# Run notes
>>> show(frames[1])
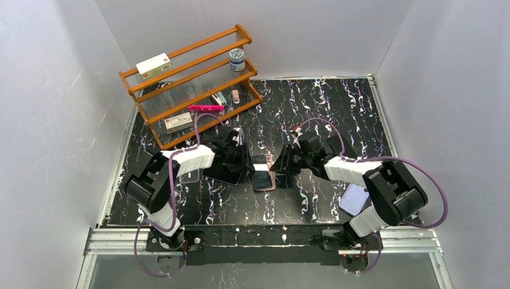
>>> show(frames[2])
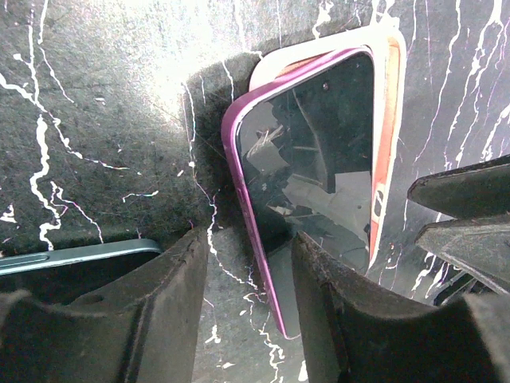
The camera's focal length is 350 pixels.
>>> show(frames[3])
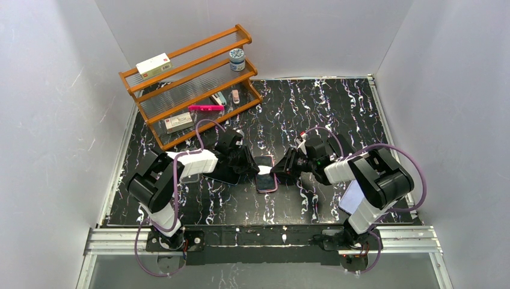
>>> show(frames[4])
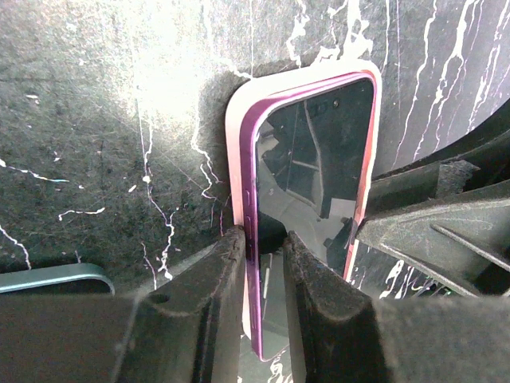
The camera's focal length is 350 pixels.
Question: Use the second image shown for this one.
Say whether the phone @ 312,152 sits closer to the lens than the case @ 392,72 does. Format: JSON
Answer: {"answer": true}

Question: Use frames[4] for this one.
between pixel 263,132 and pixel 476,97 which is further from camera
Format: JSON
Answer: {"answer": "pixel 476,97"}

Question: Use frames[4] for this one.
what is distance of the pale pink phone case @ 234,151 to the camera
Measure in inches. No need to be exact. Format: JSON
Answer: {"answer_in": 5}

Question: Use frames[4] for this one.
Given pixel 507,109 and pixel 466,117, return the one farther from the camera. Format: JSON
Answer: {"answer": "pixel 466,117"}

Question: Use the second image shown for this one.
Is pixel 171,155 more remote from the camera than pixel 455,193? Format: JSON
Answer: {"answer": false}

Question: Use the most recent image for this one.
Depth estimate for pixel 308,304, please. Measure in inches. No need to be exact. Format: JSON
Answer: {"answer_in": 3}

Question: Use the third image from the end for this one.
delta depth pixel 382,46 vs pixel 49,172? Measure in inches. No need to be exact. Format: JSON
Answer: {"answer_in": 2}

